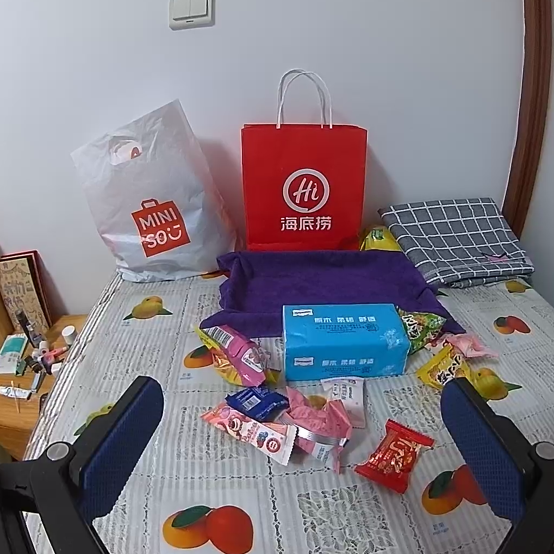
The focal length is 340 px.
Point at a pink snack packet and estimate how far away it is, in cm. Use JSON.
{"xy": [276, 440], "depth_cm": 28.9}
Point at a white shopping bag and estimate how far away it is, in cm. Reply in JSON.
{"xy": [152, 197], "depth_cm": 50.7}
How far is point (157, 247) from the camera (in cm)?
55.7
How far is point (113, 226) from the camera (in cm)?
53.5
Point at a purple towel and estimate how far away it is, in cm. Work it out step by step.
Position in the image: (264, 282)
Opposite edges: (221, 295), (433, 292)
Size in the image = √((433 − 221)² + (295 − 292)²) = 212 px
Physical size ≈ 34.3 cm
Distance = focal length × physical size / size in the image = 340 × 34.3 / 212 = 55.0 cm
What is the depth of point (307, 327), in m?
0.404
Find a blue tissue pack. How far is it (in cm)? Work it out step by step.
Position in the image: (328, 339)
Opposite edges: (284, 343), (408, 340)
Size in the image = √((408 − 284)² + (343 − 340)²) = 124 px
Physical size ≈ 15.0 cm
Distance = focal length × physical size / size in the image = 340 × 15.0 / 124 = 41.1 cm
